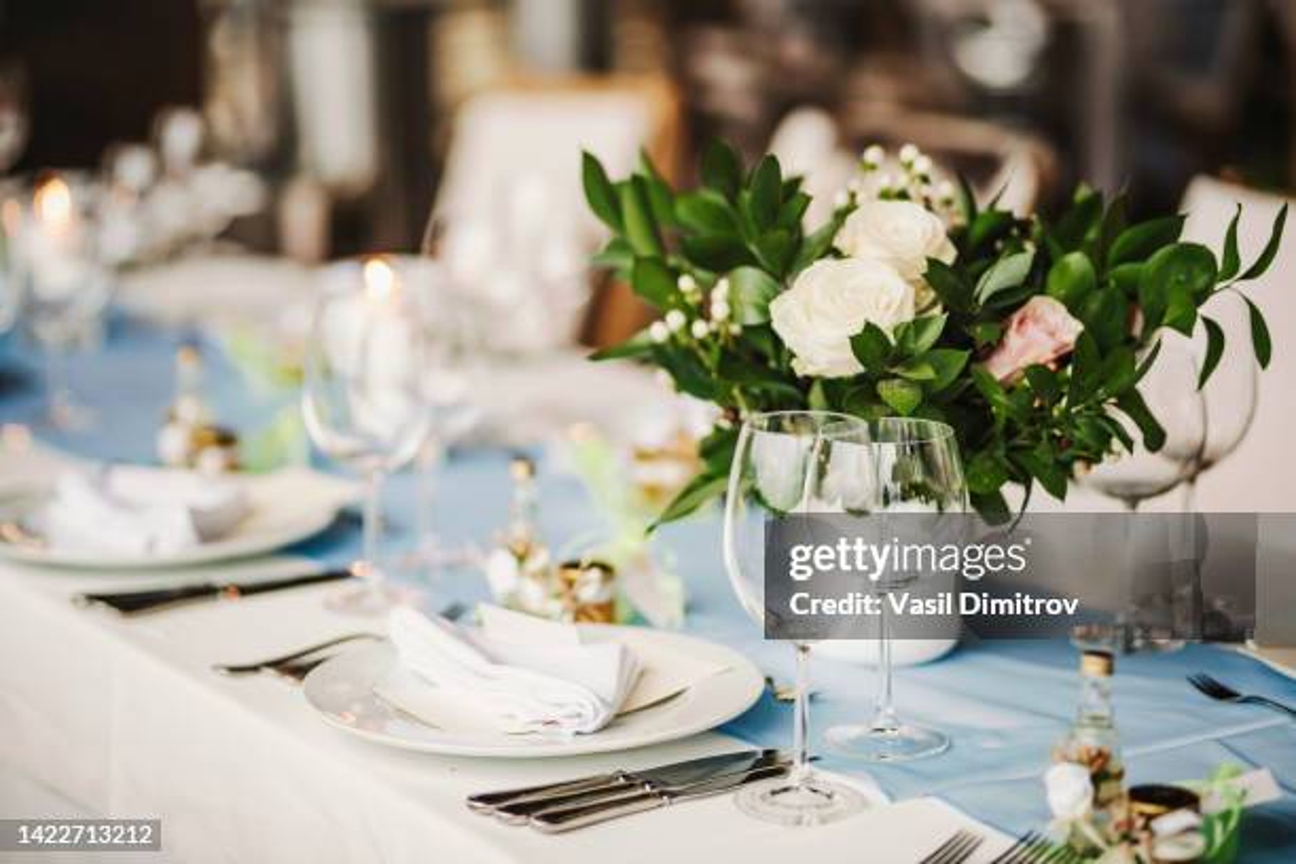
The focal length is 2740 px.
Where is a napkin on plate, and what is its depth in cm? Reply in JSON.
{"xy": [517, 674], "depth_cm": 160.3}
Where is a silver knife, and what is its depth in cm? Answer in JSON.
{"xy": [615, 780], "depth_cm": 153.9}
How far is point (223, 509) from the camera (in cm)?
203.7
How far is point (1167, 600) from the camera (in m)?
1.84
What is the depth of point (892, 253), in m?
1.67
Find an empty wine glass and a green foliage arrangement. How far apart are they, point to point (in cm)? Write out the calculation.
Empty wine glass: pixel (754, 500), depth ≈ 149.2 cm
Green foliage arrangement: pixel (932, 333), depth ≈ 163.6 cm
Gap across the image ≈ 14.7 cm
Depth gap = 163.6 − 149.2 = 14.4 cm
Straight-line distance = √(gap across the image² + depth gap²) = √(14.7² + 14.4²) = 20.6 cm
